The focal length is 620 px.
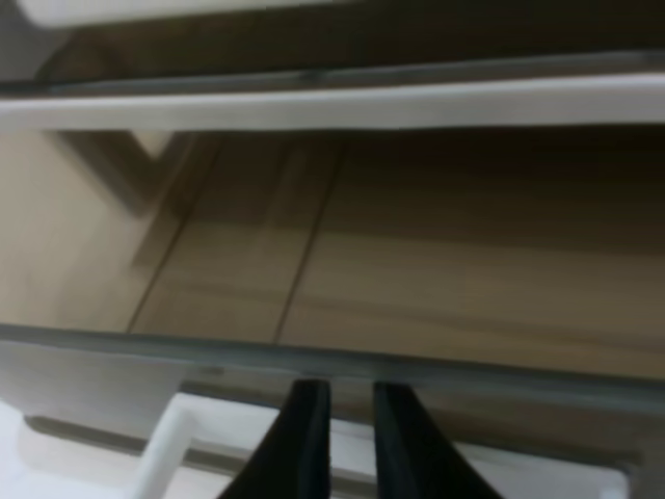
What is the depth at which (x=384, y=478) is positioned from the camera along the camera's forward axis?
0.368ft

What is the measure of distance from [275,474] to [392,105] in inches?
3.06

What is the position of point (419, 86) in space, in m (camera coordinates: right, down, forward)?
(0.017, -0.033, 0.124)

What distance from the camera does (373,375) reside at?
4.38 inches

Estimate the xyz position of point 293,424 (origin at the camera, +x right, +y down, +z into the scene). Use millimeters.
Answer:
(-6, 26, 95)

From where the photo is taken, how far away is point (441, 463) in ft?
0.275

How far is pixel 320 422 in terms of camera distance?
98 mm

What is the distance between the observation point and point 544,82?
112 mm

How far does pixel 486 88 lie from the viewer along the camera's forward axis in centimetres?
11.7

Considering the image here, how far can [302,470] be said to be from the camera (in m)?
0.083

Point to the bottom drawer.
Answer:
[416, 282]

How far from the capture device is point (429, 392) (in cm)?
11.2
